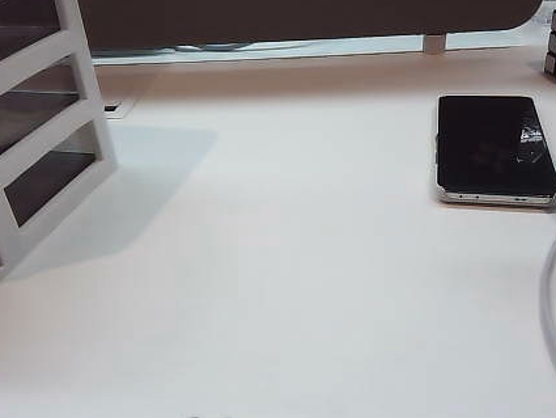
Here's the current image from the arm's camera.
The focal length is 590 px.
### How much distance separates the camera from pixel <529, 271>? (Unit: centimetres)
34.0 centimetres

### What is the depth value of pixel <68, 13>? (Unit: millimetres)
397 millimetres

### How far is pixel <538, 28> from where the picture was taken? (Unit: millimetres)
709 millimetres

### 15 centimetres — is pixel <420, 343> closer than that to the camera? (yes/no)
no

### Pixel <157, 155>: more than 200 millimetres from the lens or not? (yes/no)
yes

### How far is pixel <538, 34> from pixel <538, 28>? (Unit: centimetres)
2.8 centimetres

